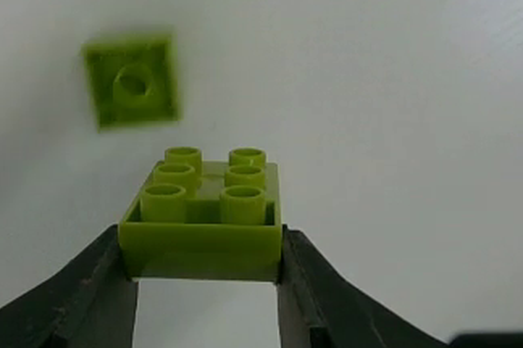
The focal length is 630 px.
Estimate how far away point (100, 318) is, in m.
0.103
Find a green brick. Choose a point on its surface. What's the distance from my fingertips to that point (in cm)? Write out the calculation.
Where the fingertips would meet: pixel (206, 238), depth ~ 14.9 cm
Green brick: pixel (181, 231), depth ~ 13.1 cm
Forward = object depth - fingertip depth = 13.1 - 14.9 = -1.8 cm
Right of the fingertips ~ -0.4 cm
Down from the fingertips ~ -0.4 cm
Distance = sqrt(forward**2 + right**2 + down**2) = sqrt((-1.8)**2 + (-0.4)**2 + (-0.4)**2) = 1.9 cm
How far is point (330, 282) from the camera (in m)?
0.104
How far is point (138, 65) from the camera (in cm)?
22.2
